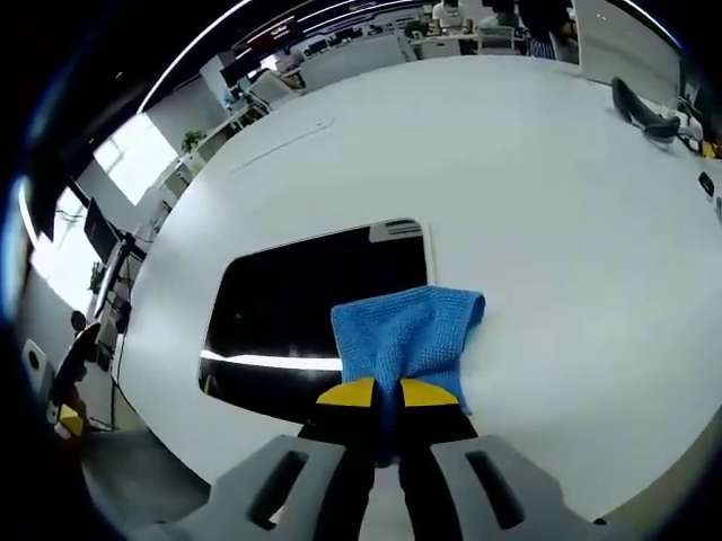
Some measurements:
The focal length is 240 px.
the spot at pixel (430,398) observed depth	8.7 cm
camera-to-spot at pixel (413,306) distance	11.7 cm
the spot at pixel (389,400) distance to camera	9.9 cm
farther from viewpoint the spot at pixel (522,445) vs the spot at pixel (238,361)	The spot at pixel (238,361)
